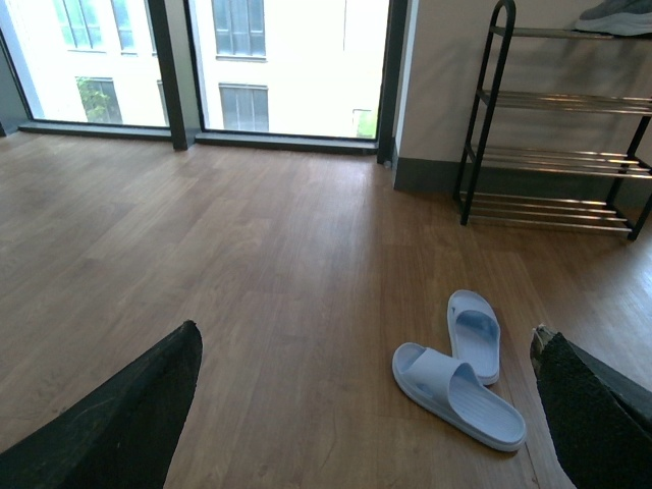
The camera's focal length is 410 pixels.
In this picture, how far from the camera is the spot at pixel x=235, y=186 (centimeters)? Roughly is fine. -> 143
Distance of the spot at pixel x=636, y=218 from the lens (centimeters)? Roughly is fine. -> 125
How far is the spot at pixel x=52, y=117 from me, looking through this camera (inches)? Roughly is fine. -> 83
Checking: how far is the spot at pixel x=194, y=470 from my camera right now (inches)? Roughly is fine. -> 23
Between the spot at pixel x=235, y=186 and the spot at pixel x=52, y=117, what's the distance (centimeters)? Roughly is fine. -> 138
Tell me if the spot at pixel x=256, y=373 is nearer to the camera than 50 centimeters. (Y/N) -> N.
